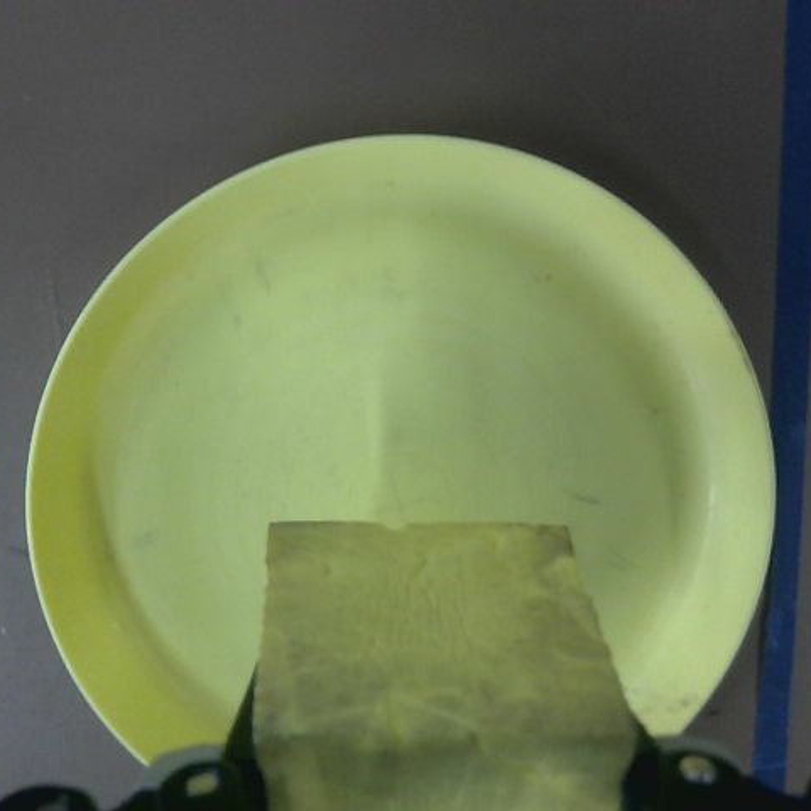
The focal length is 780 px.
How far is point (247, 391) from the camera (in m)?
0.202
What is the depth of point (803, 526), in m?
0.215
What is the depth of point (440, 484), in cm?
20.7
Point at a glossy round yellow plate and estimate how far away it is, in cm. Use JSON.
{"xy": [396, 328], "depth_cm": 19.9}
